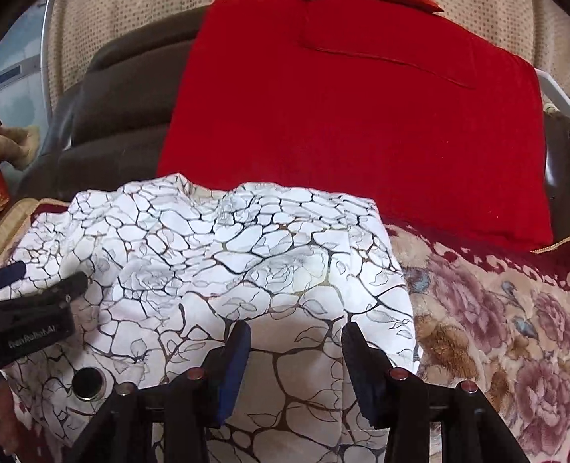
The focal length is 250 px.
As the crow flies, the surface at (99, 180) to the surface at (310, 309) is 557 mm.
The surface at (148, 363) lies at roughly 117 mm from the camera.
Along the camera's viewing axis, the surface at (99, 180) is 440 mm out.
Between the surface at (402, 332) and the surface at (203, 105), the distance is 460 mm.
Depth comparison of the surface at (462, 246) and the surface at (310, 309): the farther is the surface at (462, 246).
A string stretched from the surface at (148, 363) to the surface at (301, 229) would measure 164 mm.
